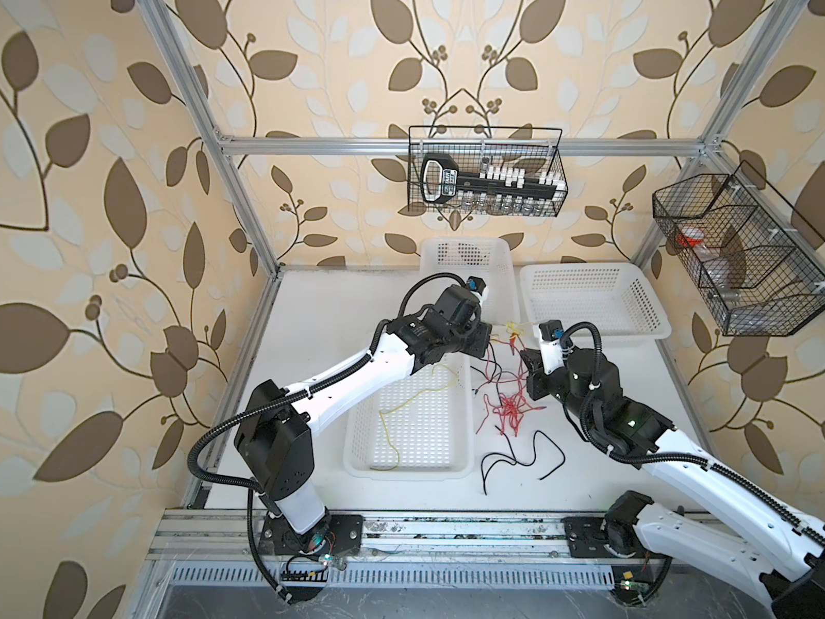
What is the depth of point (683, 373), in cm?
103.3
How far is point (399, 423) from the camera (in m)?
0.90
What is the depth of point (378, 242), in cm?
118.9
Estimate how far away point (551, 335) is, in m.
0.64
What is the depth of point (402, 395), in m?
0.95
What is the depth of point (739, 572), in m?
0.49
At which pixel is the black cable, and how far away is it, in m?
(513, 456), 0.849 m
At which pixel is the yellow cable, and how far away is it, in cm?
(447, 386), 94.9 cm
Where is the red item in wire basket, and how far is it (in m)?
(692, 242), 0.827 m
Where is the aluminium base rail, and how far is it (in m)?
(507, 537), 0.763 m
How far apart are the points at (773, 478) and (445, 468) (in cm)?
65.5
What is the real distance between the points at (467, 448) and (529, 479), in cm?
16.6
